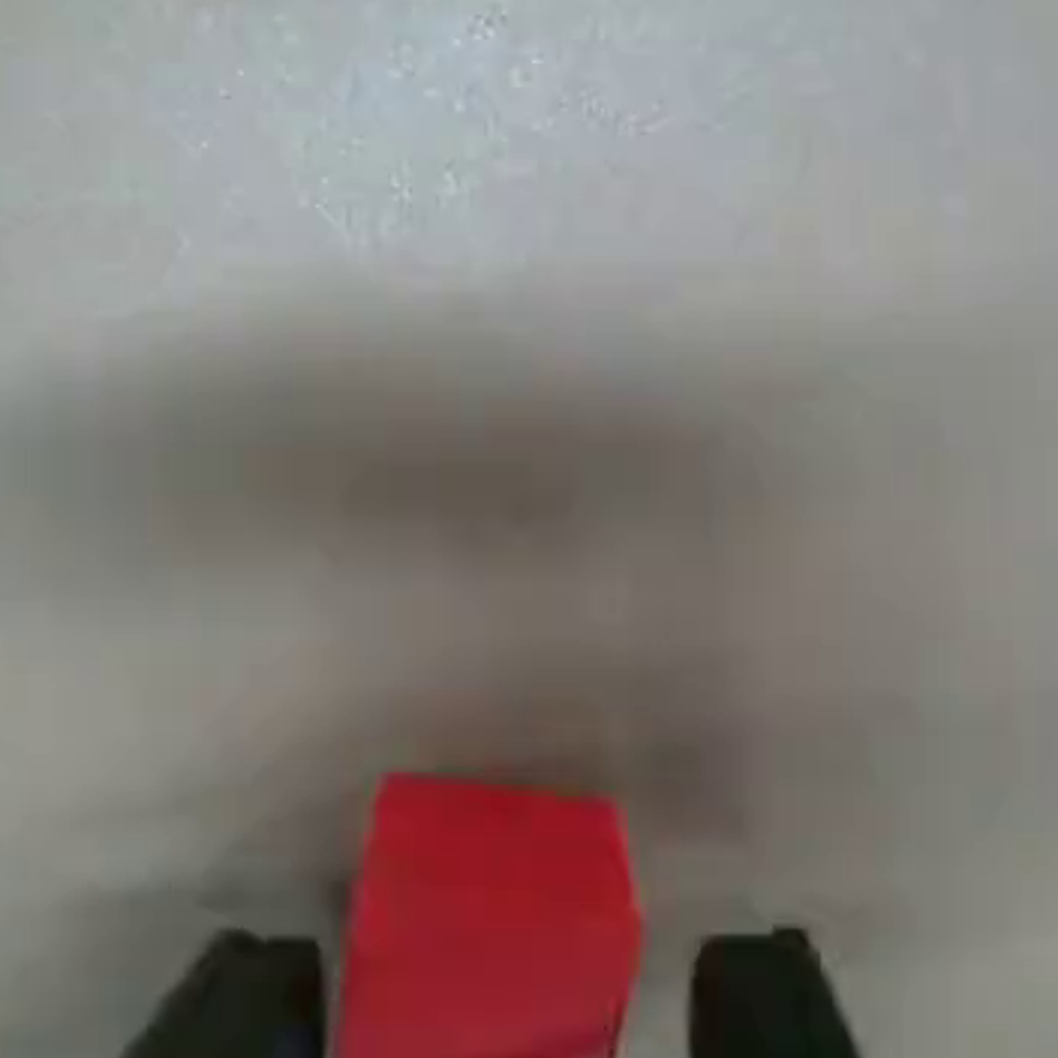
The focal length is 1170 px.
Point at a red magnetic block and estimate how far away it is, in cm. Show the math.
Location: (497, 915)
Edge pixels: (349, 951), (630, 984)
Apparent span = sqrt((630 - 349)**2 + (984 - 951)**2) = 283 px
True span ~ 3.3 cm
Distance from the camera = focal length * true span / apparent span = 1170 * 3.3 / 283 = 13.6 cm
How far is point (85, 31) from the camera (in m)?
0.14
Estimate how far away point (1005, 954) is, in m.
0.18
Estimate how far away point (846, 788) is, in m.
0.17
